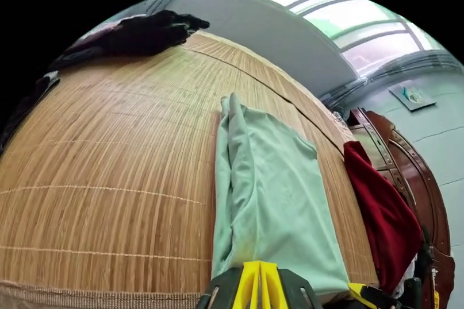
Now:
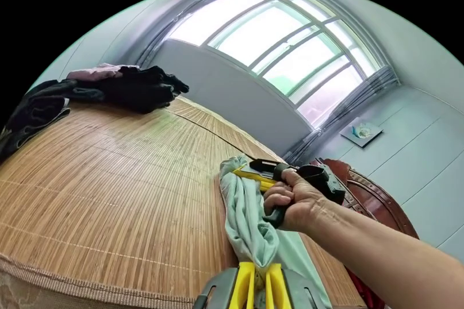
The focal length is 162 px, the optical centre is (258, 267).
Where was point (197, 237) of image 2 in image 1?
[209, 217]
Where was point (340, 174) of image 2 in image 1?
[382, 131]
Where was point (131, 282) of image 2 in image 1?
[141, 285]
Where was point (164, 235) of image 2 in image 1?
[172, 220]
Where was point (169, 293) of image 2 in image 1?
[180, 291]
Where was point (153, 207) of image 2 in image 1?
[158, 183]
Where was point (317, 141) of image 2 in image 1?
[361, 90]
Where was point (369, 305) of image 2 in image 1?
[382, 282]
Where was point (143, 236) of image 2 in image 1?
[147, 226]
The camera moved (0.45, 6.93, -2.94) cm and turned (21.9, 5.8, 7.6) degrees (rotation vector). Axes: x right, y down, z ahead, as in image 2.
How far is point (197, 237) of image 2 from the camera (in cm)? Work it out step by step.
Match in image 1: (209, 217)
Lens distortion: small
With the camera's turn undone = (209, 217) rotated by (-21.9, -5.8, -7.6) degrees = (190, 288)
Disparity in y = 288 − 237 = 51 px
Pixels from centre = 288 − 267 = 21 px
Depth = (focal length × move down − pixels from centre × move ahead) ÷ disparity = (162 × 6.93 − 21 × (-2.94)) ÷ 51 = (1122.66 − (-61.74)) ÷ 51 = 1184.4 ÷ 51 = 23.2 cm
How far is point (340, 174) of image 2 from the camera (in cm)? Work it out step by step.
Match in image 1: (382, 131)
Lens distortion: too large to triangulate
Depth by eye ≈ 202.1 cm
